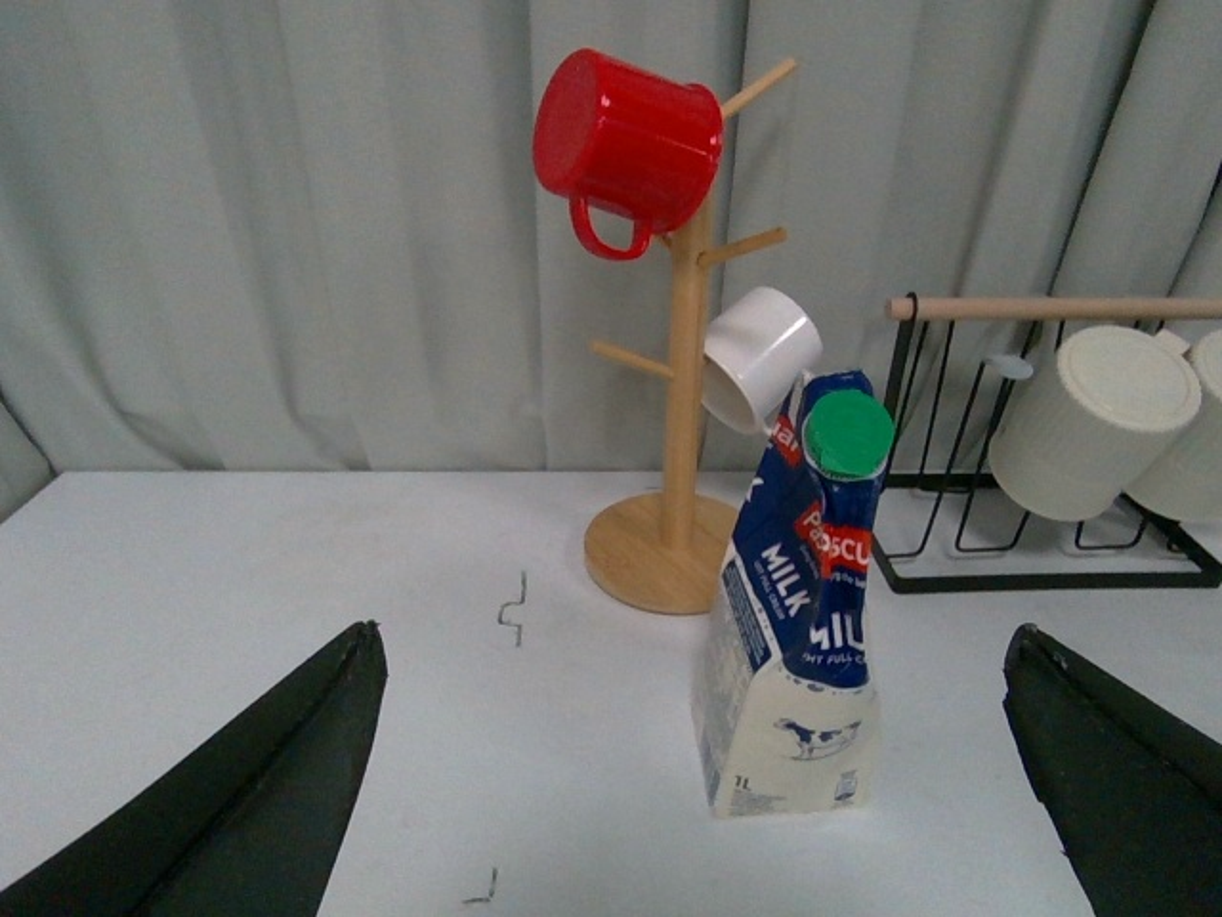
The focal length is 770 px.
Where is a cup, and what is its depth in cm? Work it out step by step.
Pixel: (625, 138)
Opposite edges: (591, 251), (649, 73)
Apparent size = √((649 − 591)² + (251 − 73)²) = 187 px
Real size ≈ 8.5 cm
Depth = focal length × real size ÷ apparent size = 770 × 8.5 ÷ 187 = 35.0 cm
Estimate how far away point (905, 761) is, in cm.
39.4
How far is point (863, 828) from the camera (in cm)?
36.3
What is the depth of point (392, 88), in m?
0.442
